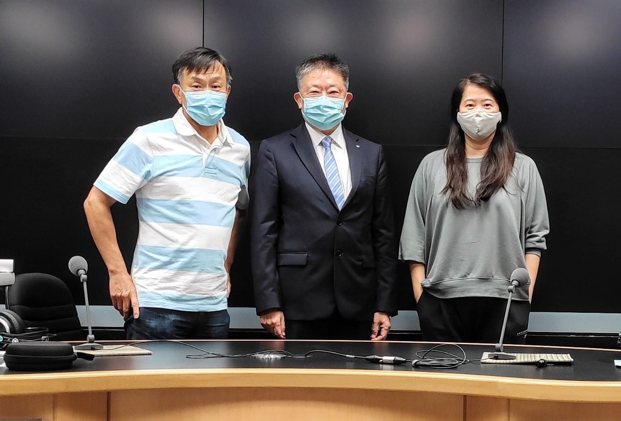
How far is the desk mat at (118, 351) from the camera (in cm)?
193.3
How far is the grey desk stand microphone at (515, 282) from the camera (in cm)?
199.5
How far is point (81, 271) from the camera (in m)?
2.014
